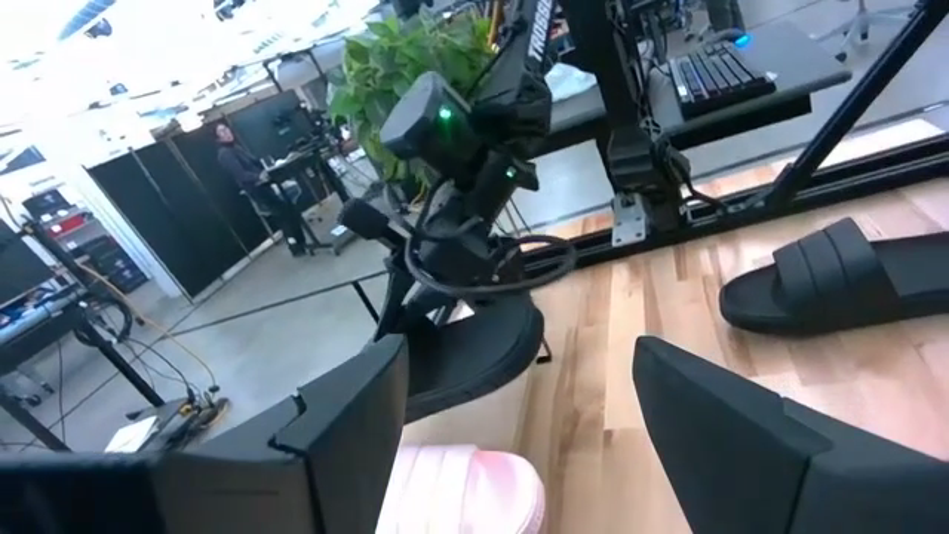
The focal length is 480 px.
Query: The held black slide at (467,349) sideways from the fingers: how far? Give it in metres. Positive means left.
Result: 0.020
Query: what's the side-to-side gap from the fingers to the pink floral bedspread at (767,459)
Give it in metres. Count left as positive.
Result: Not in this picture
Query: The pink slide: how far in front of the fingers, along the direction the hand points? Give it in metres.
Result: 0.196
